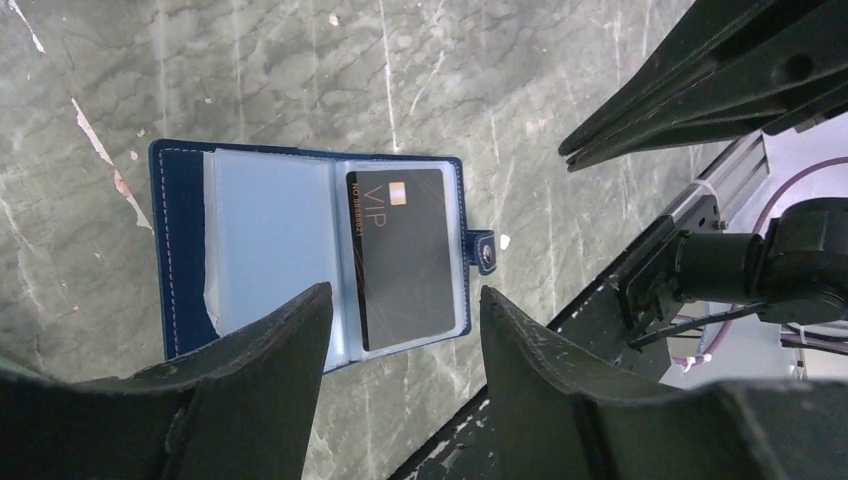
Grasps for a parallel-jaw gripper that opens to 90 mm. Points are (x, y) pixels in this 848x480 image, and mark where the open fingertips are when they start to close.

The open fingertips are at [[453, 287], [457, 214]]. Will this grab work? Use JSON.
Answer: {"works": true}

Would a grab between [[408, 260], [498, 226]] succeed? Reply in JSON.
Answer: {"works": true}

